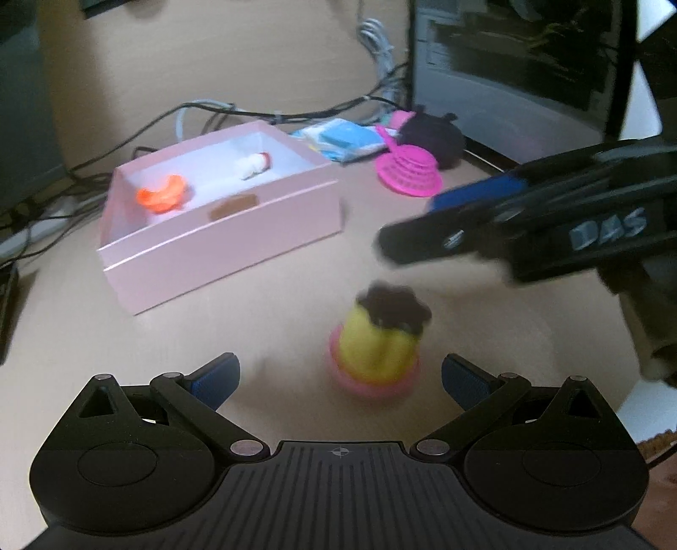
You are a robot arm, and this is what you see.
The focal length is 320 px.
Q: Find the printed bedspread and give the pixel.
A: I can't tell, because I don't see any printed bedspread.
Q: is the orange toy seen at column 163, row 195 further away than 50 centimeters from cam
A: no
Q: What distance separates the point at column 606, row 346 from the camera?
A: Depth: 17.7 centimeters.
